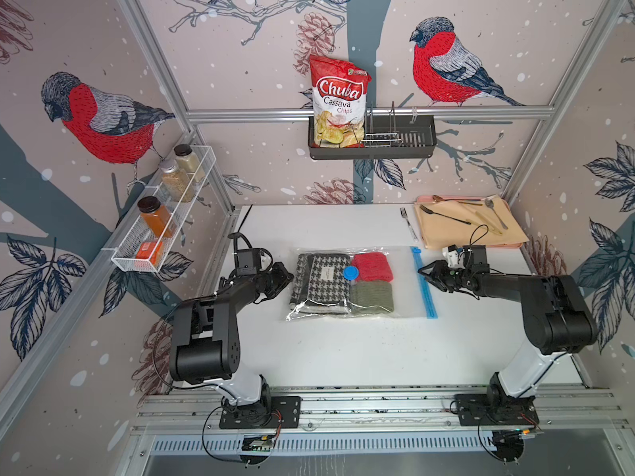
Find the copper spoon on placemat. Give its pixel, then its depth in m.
(436, 198), 1.241 m
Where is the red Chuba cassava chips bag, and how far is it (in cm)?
(339, 87), 79.7 cm
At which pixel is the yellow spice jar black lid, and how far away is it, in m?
(186, 160), 0.819 m
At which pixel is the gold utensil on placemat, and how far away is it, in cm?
(485, 220), 117.8 cm
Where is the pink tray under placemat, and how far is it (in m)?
(419, 199), 1.267 m
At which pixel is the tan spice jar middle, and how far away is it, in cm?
(175, 180), 76.1 cm
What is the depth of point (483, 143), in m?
1.10
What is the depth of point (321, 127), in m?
0.87
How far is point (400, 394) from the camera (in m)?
0.79
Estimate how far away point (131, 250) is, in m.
0.69
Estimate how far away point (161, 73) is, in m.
0.83
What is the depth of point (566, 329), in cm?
46.9
